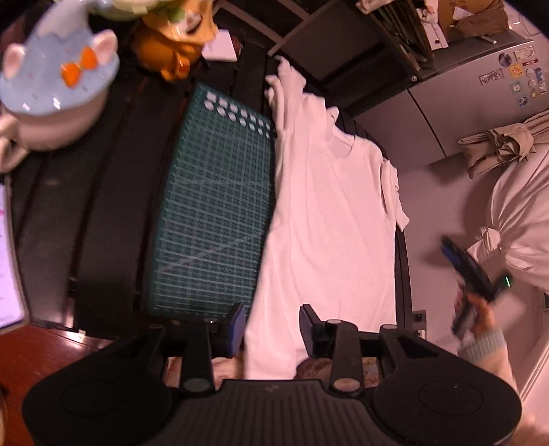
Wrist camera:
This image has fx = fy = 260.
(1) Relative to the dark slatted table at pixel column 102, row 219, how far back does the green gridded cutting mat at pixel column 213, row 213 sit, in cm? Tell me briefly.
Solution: Something like 7.6 centimetres.
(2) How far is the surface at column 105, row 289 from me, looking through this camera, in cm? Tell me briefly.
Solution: Estimated at 17.5 centimetres.
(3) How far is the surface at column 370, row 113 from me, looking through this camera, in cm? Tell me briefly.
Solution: About 104.5 centimetres.
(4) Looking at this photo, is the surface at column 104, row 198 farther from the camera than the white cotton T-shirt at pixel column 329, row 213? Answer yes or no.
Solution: no
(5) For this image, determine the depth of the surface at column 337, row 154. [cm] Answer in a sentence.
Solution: That's 45.6 centimetres.
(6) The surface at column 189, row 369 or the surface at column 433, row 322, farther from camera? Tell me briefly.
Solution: Farther: the surface at column 433, row 322
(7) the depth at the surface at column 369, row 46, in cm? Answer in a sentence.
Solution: I'd say 110.7 centimetres.
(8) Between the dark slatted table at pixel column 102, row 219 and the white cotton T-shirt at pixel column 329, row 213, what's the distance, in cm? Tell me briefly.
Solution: About 31.4 centimetres apart.
